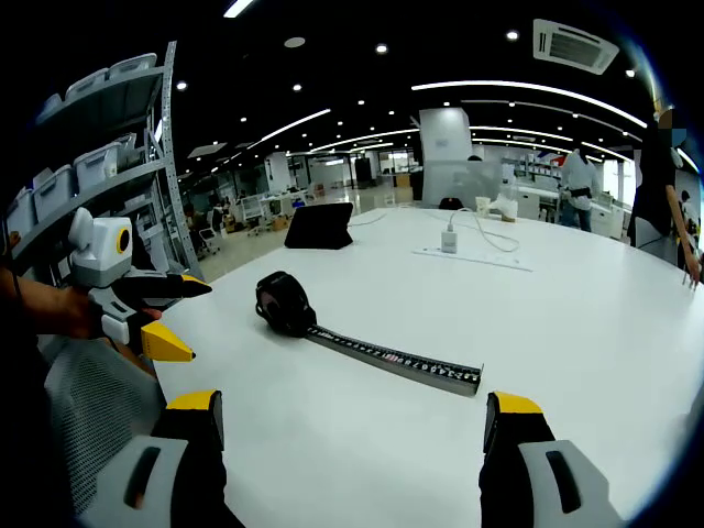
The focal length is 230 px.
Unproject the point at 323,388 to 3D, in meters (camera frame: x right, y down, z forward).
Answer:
(-0.034, 0.118, 0.234)

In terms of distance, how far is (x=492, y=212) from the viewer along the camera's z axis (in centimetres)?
88.0

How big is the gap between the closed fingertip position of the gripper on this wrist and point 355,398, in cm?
10.9

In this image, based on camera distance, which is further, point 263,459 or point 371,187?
point 371,187

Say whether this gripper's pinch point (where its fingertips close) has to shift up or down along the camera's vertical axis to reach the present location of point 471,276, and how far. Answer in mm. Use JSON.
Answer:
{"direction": "up", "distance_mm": 70}

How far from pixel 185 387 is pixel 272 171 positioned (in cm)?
584.8

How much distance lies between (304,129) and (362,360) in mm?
6026

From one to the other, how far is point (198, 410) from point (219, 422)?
0.53 inches

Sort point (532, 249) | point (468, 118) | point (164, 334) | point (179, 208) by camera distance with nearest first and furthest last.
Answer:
point (164, 334), point (532, 249), point (179, 208), point (468, 118)

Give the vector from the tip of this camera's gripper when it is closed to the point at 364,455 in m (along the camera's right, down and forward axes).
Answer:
(0.004, 0.088, 0.032)

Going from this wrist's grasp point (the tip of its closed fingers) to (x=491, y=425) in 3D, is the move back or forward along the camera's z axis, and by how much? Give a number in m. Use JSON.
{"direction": "back", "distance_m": 0.051}

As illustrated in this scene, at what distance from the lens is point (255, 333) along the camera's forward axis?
34.0cm

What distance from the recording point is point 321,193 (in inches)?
196.71

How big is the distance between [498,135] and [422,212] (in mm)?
6066

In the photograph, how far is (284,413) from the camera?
20.6 cm

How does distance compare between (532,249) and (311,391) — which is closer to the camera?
(311,391)

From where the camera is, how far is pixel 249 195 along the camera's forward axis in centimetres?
508.0

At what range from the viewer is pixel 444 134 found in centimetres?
458.0

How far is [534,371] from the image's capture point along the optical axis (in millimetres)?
195

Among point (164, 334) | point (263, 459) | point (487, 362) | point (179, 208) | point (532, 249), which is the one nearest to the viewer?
point (164, 334)

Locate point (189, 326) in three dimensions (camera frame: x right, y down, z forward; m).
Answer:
(-0.336, 0.092, 0.380)

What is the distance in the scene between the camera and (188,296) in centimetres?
25.1

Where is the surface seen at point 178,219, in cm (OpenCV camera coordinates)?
(-79.2, -27.5, 79.6)

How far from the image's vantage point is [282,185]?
5.154m

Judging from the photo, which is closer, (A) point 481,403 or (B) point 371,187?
(A) point 481,403

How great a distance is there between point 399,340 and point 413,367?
2.41 inches

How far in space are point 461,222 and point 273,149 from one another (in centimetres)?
569.7
